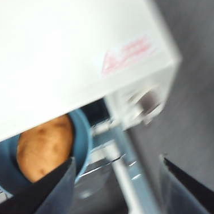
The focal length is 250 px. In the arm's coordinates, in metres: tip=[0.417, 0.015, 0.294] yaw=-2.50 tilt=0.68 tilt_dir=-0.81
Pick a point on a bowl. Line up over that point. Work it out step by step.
Bowl: pixel (82, 132)
Where the gripper would land: (128, 175)
Gap right in the picture ~ -0.054 m
Gap up in the picture ~ 0.051 m
Picture right, in the arm's axes = (cos(yaw), sin(yaw)) = (cos(-2.50), sin(-2.50)) = (-0.801, -0.598)
Picture up, in the arm's axes = (-sin(yaw), cos(yaw)) = (0.598, -0.801)
Move = gap right * picture right + gap up * picture up = -0.054 * (-0.801, -0.598) + 0.051 * (0.598, -0.801) = (0.074, -0.009) m
New position = tip + move = (0.417, 0.015) + (0.074, -0.009) = (0.491, 0.006) m
Distance to move = sqrt(0.074**2 + (-0.009)**2) = 0.075 m
Lined up before moving (within 0.02 m)? 0.075 >= 0.02, so no
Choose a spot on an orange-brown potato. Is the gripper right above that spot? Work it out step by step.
Orange-brown potato: pixel (45, 146)
Where the gripper would land: (128, 175)
Gap right in the picture ~ -0.093 m
Gap up in the picture ~ 0.034 m
Picture right, in the arm's axes = (cos(yaw), sin(yaw)) = (cos(-2.50), sin(-2.50)) = (-0.801, -0.598)
Picture up, in the arm's axes = (-sin(yaw), cos(yaw)) = (0.598, -0.801)
Move = gap right * picture right + gap up * picture up = -0.093 * (-0.801, -0.598) + 0.034 * (0.598, -0.801) = (0.095, 0.028) m
New position = tip + move = (0.417, 0.015) + (0.095, 0.028) = (0.512, 0.043) m
Distance to move = sqrt(0.095**2 + 0.028**2) = 0.099 m
Lined up (within 0.02 m)? 0.099 >= 0.02, so no
